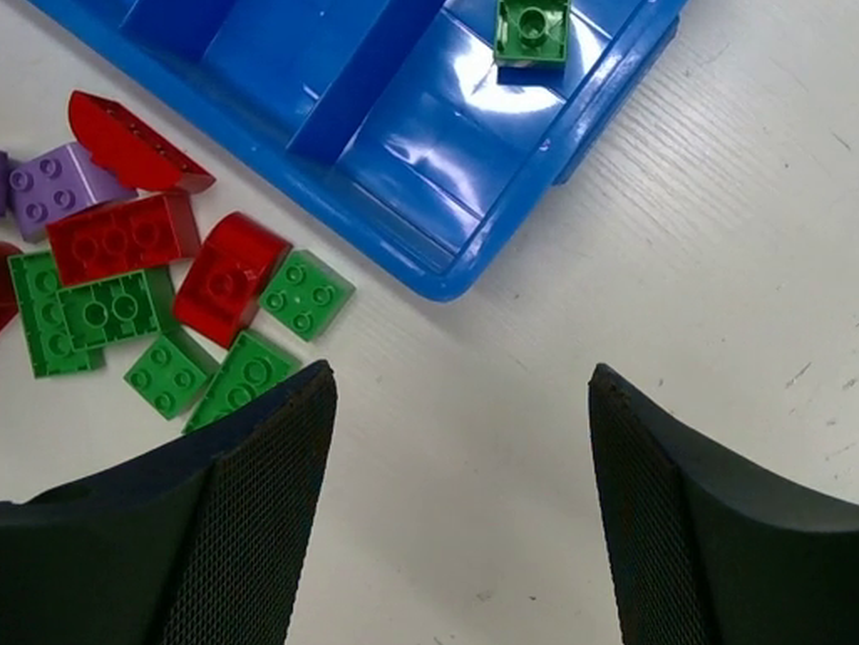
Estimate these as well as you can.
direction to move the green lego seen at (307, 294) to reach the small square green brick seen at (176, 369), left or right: left
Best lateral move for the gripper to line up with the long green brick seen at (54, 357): left.
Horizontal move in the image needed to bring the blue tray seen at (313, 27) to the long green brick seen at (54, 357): left.
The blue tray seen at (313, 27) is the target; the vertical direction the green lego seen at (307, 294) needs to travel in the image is up.
